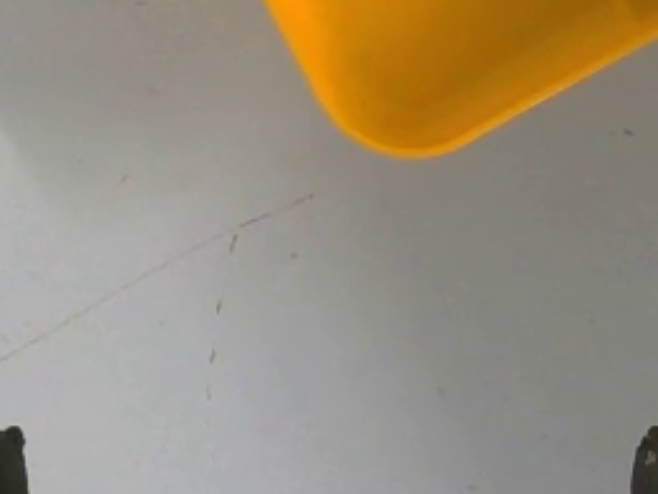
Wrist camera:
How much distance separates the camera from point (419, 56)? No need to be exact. Approx. 25 cm
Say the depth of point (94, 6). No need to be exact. Approx. 32 cm
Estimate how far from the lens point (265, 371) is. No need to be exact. Approx. 33 cm
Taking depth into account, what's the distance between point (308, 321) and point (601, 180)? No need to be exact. Approx. 10 cm
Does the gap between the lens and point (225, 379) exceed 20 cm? Yes
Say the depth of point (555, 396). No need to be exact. Approx. 35 cm
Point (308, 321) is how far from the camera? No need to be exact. Approx. 34 cm
